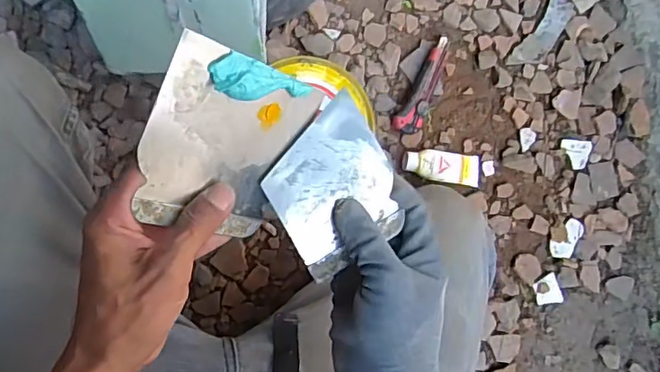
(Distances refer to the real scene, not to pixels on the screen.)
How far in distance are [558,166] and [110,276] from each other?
2.188 feet

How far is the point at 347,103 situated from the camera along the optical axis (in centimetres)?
38.4

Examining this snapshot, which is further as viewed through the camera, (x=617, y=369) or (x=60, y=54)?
(x=617, y=369)

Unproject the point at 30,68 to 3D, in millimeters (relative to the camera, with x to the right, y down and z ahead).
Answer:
(-248, -97, 423)

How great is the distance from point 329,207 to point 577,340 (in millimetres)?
581

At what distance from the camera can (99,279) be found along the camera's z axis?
0.980 feet

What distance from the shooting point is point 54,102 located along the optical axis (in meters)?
0.44

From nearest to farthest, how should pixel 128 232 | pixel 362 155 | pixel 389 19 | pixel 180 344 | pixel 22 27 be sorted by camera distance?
pixel 128 232, pixel 362 155, pixel 180 344, pixel 22 27, pixel 389 19

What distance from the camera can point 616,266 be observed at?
78.5 centimetres

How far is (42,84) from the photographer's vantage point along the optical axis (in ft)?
1.42

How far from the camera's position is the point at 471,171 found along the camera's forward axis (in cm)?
75.3

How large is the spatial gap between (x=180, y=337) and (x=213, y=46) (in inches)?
10.51

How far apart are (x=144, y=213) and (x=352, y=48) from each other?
0.48 meters

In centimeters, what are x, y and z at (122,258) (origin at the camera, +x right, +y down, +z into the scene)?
(-12.4, 4.3, 30.8)

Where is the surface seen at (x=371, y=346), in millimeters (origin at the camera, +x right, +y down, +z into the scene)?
(25, 99, 324)

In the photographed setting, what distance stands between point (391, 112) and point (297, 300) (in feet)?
1.04

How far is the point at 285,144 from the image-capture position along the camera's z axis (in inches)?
14.67

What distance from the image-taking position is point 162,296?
30.4cm

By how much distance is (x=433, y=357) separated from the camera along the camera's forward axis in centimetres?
33.6

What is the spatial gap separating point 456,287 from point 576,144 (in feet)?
1.18

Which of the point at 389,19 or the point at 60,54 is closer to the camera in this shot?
the point at 60,54

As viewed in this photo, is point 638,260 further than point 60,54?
Yes

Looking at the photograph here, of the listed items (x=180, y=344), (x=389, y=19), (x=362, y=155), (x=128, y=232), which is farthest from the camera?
(x=389, y=19)
